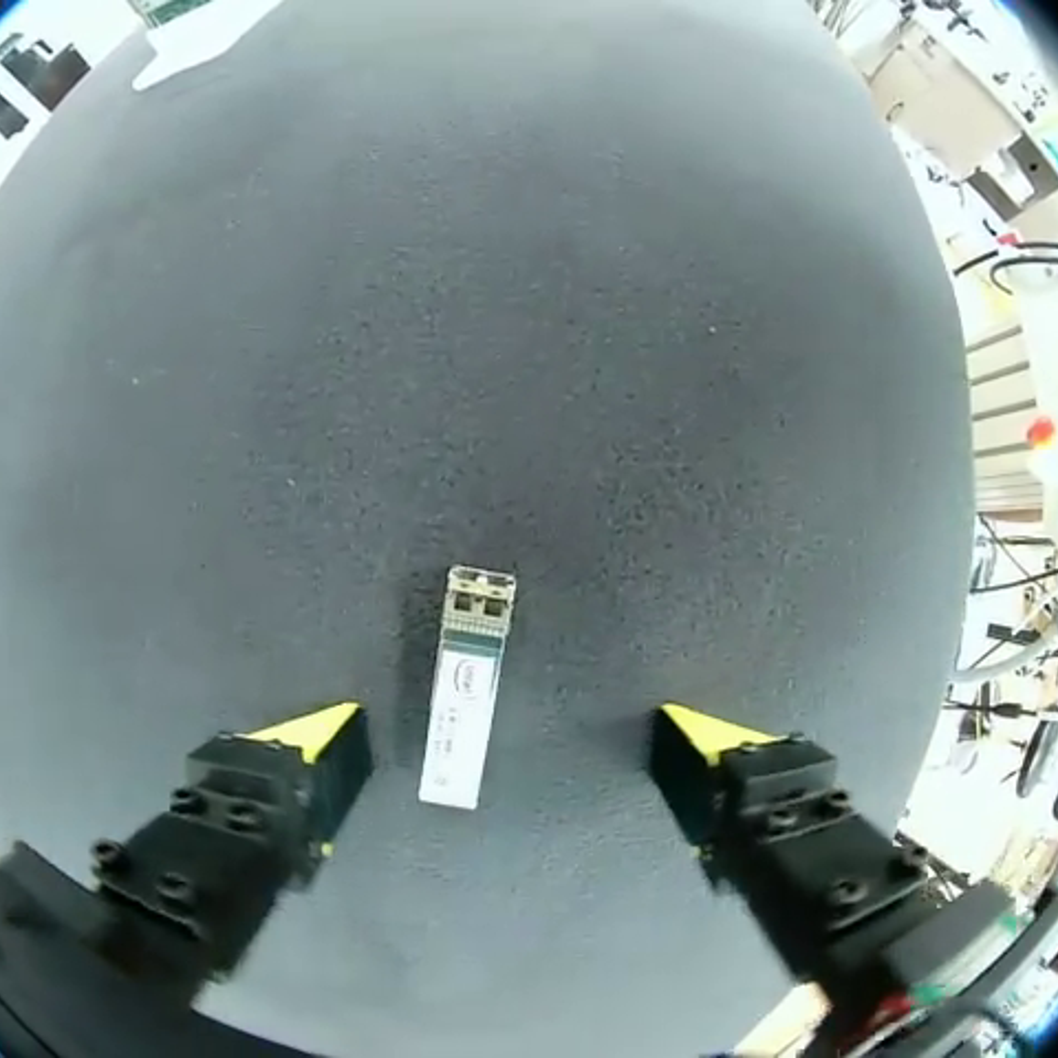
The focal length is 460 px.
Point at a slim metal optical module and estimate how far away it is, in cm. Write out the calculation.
Location: (463, 715)
Endpoints: (432, 682), (497, 692)
Apparent span = √((497 - 432)² + (692 - 682)²) = 66 px
Real span ≈ 1.4 cm
Depth = focal length · real span / apparent span = 460 · 1.4 / 66 = 9.8 cm
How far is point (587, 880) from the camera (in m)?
0.097
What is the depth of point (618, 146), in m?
0.098
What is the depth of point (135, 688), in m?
0.092
